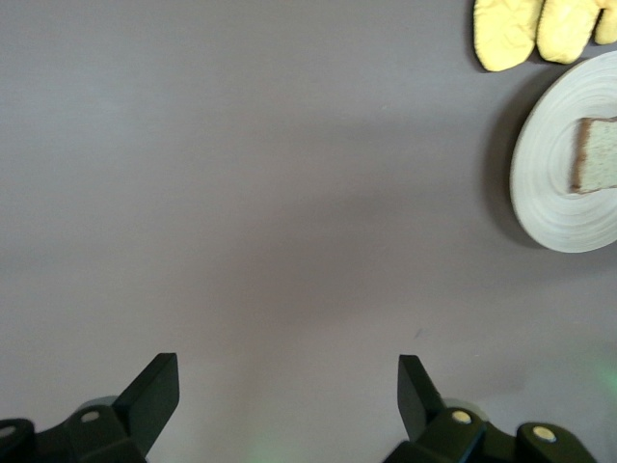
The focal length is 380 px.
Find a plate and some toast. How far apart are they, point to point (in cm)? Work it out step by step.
Plate: at (549, 184), depth ≈ 58.7 cm
Toast: at (600, 154), depth ≈ 56.9 cm
Difference in the image plane ≈ 7.9 cm
Depth difference = 58.7 - 56.9 = 1.8 cm
Total distance = sqrt(difference in the image plane^2 + depth difference^2) = sqrt(7.9^2 + 1.8^2) = 8.1 cm
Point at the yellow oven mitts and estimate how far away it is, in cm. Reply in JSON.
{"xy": [536, 29], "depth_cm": 50.7}
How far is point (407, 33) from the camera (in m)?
0.489
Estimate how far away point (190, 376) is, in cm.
57.4
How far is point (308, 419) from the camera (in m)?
0.648
